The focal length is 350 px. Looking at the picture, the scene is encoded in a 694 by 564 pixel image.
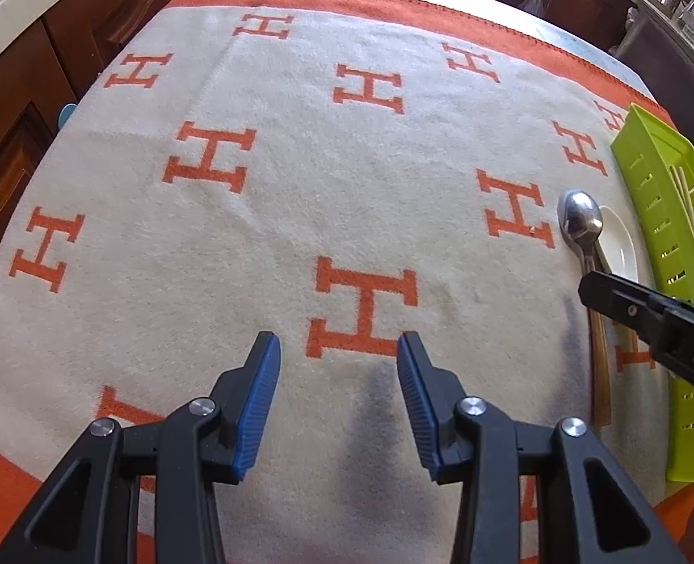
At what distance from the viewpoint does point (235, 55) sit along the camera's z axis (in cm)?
20.3

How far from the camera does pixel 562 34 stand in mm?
329

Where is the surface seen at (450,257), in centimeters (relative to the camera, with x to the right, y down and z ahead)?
(5.1, -1.1, 16.6)

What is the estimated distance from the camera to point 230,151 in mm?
171

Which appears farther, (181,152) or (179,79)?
(179,79)

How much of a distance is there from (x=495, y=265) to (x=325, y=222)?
0.290 ft

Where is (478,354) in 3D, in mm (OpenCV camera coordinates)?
(60, 34, 150)

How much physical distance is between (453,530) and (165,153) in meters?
0.24

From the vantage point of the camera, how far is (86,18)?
0.655 ft

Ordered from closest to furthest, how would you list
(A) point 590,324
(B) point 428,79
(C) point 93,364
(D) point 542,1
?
(C) point 93,364, (A) point 590,324, (B) point 428,79, (D) point 542,1

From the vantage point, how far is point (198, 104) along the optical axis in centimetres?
18.2

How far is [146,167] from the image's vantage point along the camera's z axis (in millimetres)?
161

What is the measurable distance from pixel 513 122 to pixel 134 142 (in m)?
0.25

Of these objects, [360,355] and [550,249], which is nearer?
[360,355]

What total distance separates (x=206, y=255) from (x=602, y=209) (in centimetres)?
23.8

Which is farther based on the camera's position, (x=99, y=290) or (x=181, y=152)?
(x=181, y=152)

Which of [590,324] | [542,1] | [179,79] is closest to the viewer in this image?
[590,324]

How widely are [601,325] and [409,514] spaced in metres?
0.14

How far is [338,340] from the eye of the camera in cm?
14.5

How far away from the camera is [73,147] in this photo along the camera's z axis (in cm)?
16.0

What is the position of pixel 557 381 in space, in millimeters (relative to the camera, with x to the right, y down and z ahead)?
(106, 53, 149)

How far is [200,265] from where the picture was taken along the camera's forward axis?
5.81 inches

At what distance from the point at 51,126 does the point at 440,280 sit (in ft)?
1.21
